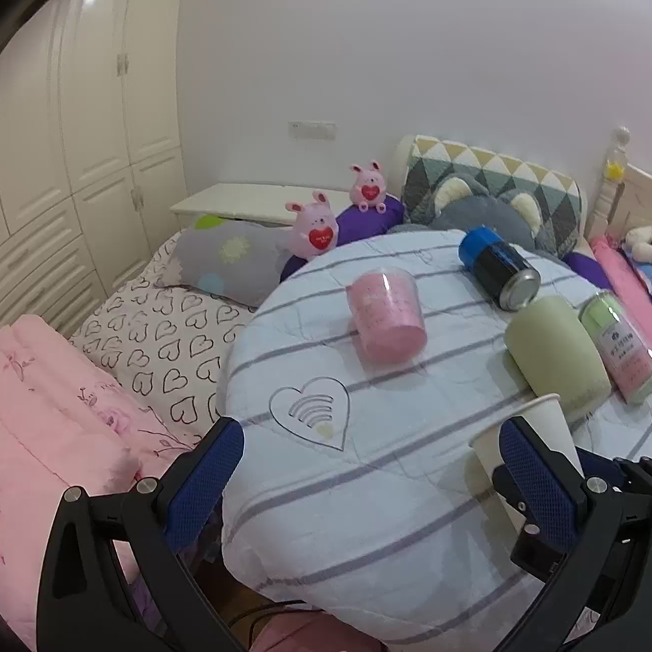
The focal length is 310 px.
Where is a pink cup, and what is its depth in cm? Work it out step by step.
Location: (385, 313)
Edge pixels: (377, 270), (397, 364)
Apparent span = √((397 - 377)² + (364 - 270)²) = 96 px
Physical span ≈ 8.5 cm
Depth = focal length × physical span / apparent span = 310 × 8.5 / 96 = 27.4 cm
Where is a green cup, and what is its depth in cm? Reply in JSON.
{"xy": [557, 351], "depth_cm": 22.5}
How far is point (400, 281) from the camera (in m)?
0.276
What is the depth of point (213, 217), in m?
1.107
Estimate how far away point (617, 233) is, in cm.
93.8
